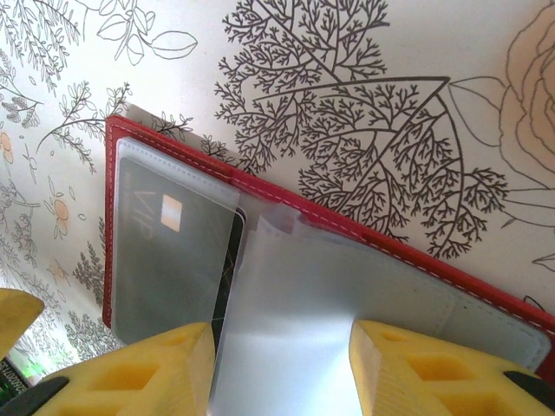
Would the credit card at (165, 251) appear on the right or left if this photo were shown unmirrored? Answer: left
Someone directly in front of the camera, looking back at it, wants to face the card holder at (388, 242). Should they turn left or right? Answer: left
